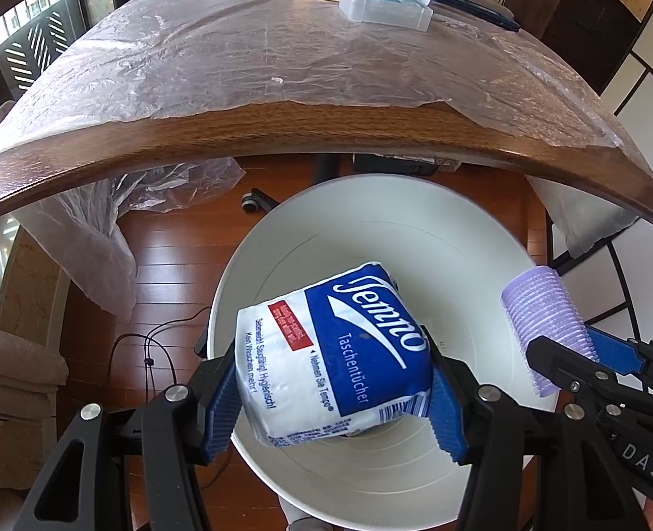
Of point column 360, row 100 and point column 364, row 18, the more remote from the camera is point column 364, row 18.
Point column 231, row 486 sits 710 mm from the camera.
In camera coordinates, point column 217, row 216 has a depth of 1061 mm.
Between point column 106, row 351 and point column 306, row 389, the one lying at greater depth is point column 106, row 351.
The direct distance between point column 364, row 18 and point column 252, row 486 works out to 1032 mm.
Point column 252, row 486 sits 718 mm from the camera.
In the real scene, point column 231, row 486 and point column 360, row 100 are separated by 976 mm, point to point.
